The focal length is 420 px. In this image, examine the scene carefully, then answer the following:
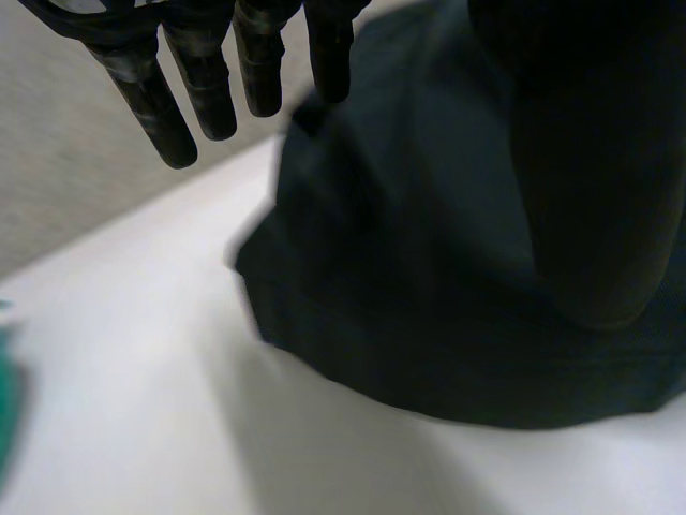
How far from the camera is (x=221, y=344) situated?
239mm

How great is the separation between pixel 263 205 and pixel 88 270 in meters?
0.207

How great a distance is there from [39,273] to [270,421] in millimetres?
484

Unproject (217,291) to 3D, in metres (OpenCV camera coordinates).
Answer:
(-0.089, 0.021, 0.294)

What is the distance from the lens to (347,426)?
0.169 m

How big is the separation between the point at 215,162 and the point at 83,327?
0.378 m

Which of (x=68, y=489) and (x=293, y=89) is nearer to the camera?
(x=68, y=489)

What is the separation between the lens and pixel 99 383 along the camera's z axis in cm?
25.0

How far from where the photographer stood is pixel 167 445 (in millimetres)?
188

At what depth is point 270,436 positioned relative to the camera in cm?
17.5

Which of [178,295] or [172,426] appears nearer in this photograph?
[172,426]

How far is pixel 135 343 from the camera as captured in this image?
27.4cm

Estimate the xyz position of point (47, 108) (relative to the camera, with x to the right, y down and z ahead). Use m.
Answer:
(-0.372, -0.191, 0.524)

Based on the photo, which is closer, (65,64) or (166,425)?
(166,425)

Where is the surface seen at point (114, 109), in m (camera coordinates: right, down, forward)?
(-0.308, -0.202, 0.558)

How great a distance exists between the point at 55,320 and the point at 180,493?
269 millimetres

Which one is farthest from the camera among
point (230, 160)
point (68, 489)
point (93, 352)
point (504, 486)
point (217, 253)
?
point (230, 160)

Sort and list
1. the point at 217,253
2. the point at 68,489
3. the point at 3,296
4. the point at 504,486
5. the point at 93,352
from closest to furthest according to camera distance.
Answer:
the point at 504,486 < the point at 68,489 < the point at 93,352 < the point at 217,253 < the point at 3,296

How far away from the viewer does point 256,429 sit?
179 mm

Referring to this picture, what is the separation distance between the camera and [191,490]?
0.163m

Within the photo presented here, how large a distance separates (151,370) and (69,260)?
35.4 cm

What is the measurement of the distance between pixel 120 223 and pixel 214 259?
0.308m

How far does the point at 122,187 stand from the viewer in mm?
591
